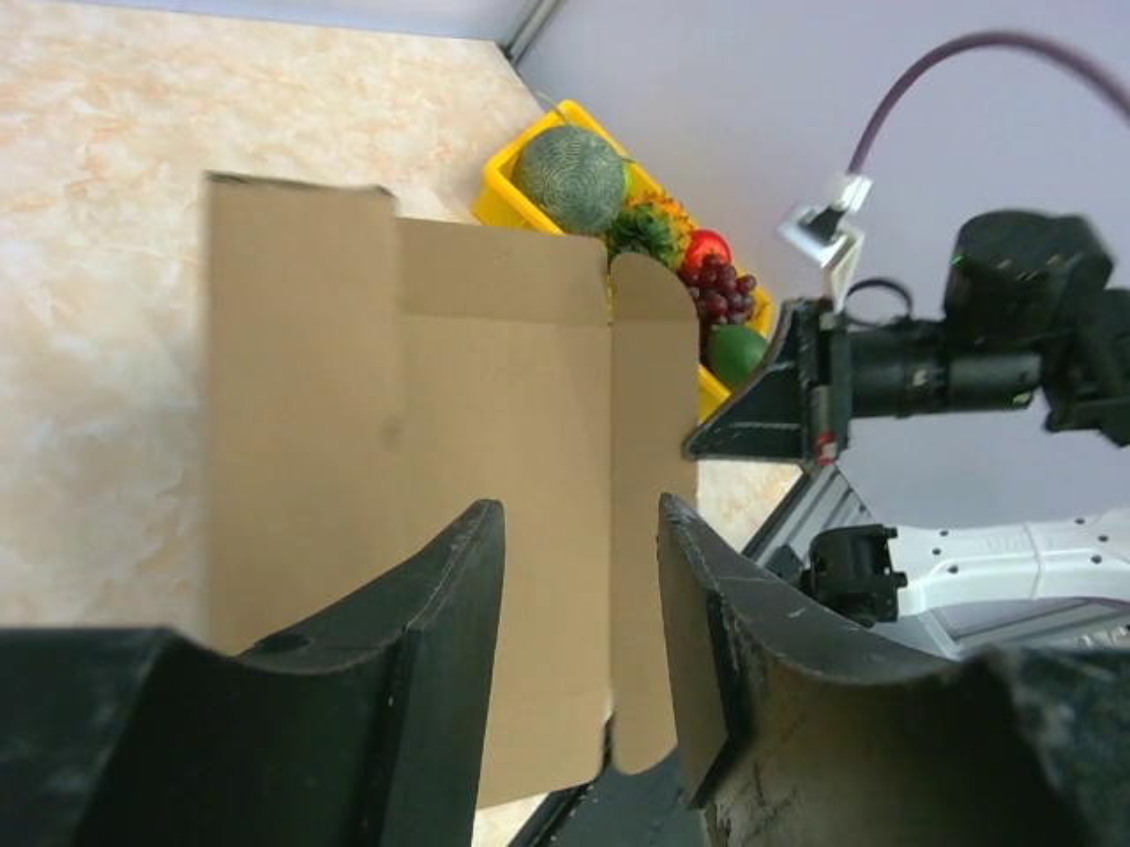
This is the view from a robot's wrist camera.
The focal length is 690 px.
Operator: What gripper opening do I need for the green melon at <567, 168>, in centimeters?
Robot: 11.3 centimetres
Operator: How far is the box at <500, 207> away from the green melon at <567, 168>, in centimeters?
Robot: 7.7 centimetres
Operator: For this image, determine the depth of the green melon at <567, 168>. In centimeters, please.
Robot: 67.7 centimetres
